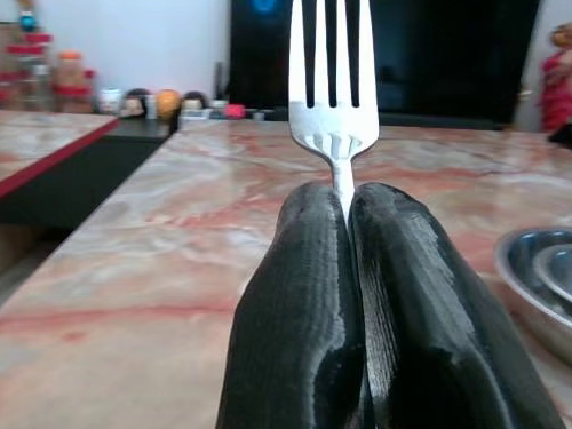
<question>How far away from the viewer does the surface at x=191, y=368 sit? [inches] Just the number.</question>
<answer>10.4</answer>
<question>How far away from the viewer does the fork @ x=334, y=124 sit? [inches] Just the number.</question>
<answer>4.8</answer>
<question>How far away from the viewer does the surface at x=569, y=359 sit? [inches] Just the number.</question>
<answer>10.7</answer>
